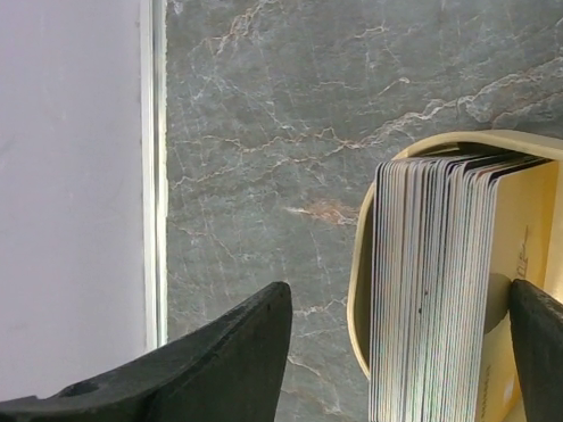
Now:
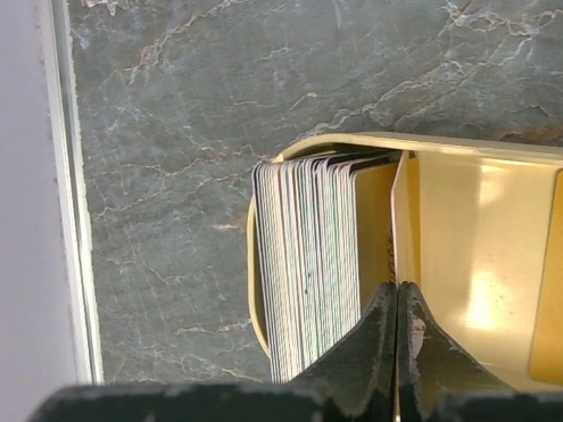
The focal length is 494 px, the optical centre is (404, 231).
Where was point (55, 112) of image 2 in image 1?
[145, 75]
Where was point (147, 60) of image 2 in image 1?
[237, 30]
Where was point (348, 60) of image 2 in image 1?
[449, 46]
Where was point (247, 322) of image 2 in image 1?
[310, 311]
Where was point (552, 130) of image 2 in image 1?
out of view
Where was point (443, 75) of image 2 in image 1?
[555, 71]
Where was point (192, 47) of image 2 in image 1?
[284, 19]
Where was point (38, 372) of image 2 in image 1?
[109, 326]
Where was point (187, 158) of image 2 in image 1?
[266, 135]
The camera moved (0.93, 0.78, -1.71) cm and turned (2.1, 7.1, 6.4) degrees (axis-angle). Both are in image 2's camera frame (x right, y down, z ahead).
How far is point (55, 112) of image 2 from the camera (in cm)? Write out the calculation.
Match in image 1: (145, 75)
Lens distortion: small
Without the rotation = (145, 75) rotated by (-2.1, -7.1, -6.4) degrees = (48, 118)
Shift in x = 48 − 55 = -7 px, too small to triangulate
Depth by eye ≈ 27.5 cm
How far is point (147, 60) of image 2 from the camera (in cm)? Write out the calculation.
Match in image 1: (237, 30)
Lens distortion: small
Without the rotation = (237, 30) rotated by (-2.1, -7.1, -6.4) degrees = (147, 65)
Shift in y = 65 − 60 = 5 px, too small to triangulate
Depth by eye ≈ 23.0 cm
